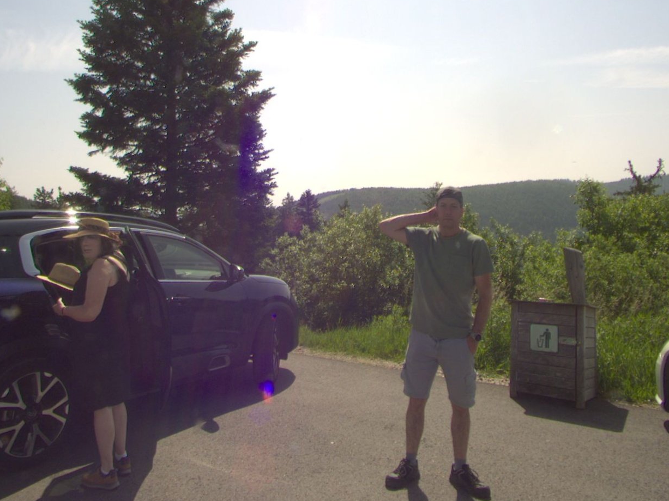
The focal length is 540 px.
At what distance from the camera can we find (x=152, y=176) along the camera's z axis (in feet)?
50.7

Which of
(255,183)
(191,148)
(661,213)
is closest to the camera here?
(191,148)

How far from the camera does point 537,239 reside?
68.2ft

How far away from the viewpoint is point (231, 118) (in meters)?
13.8

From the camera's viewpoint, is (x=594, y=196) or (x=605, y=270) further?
(x=594, y=196)

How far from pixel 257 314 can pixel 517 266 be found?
679 inches

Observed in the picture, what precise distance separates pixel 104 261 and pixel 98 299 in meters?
0.23

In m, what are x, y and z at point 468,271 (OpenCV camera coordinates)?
(0.77, 0.11, 3.22)

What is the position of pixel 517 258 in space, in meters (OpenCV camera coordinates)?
(6.58, 0.26, 20.36)

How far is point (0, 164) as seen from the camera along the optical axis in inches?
661

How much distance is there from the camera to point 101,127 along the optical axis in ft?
43.8

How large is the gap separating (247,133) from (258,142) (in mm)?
372

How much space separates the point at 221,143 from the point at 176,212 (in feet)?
9.68

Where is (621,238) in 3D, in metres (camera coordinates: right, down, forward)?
(7.70, -0.33, 15.39)

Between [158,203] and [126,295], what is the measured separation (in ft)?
38.7

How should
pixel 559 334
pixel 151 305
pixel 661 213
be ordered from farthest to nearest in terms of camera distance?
pixel 661 213 > pixel 559 334 > pixel 151 305

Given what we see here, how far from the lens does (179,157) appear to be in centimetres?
1466

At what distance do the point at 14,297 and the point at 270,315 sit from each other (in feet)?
10.2

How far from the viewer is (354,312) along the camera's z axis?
20854mm

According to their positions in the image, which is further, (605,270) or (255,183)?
(255,183)

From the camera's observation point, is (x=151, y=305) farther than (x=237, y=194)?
No

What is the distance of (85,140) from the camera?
16.1 m

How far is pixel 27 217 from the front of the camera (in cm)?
364
